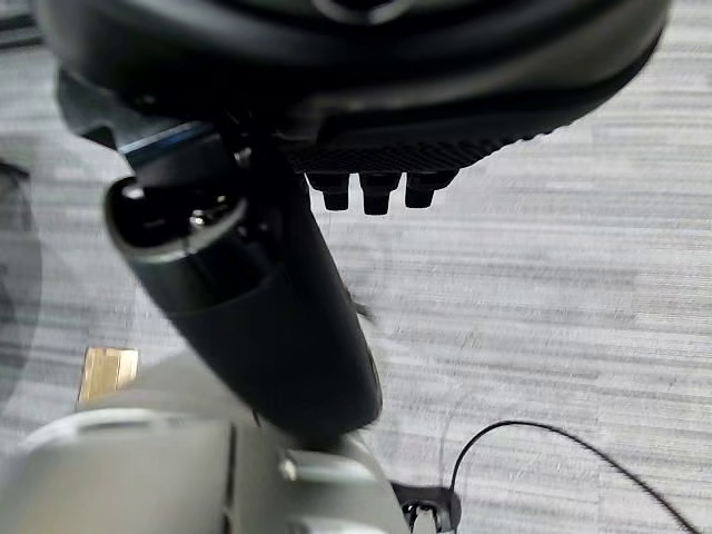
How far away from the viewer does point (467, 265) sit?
656 mm.

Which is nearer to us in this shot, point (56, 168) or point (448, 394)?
Point (448, 394).

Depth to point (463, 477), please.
611 mm.

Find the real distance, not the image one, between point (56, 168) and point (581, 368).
1285 mm.

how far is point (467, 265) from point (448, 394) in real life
249 mm.

